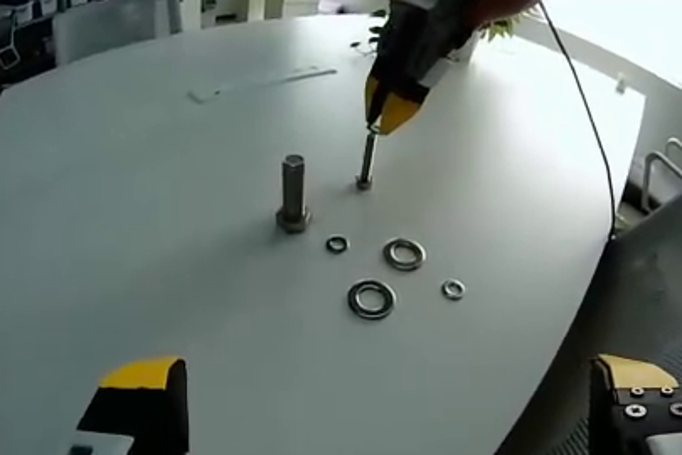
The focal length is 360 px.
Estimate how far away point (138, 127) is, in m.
0.425
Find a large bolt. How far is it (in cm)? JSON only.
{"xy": [293, 214], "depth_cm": 30.5}
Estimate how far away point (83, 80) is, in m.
0.573
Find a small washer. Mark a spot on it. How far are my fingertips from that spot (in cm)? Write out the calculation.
Where the fingertips would meet: at (386, 376), depth ≈ 11.6 cm
Small washer: at (367, 285), depth ≈ 27.5 cm
Forward = object depth - fingertip depth = 27.5 - 11.6 = 15.9 cm
Right of the fingertips ≈ -1.0 cm
Down from the fingertips ≈ 0.1 cm
Distance = √(forward² + right² + down²) = √(15.9² + (-1.0)² + 0.1²) = 15.9 cm
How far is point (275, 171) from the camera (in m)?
0.381
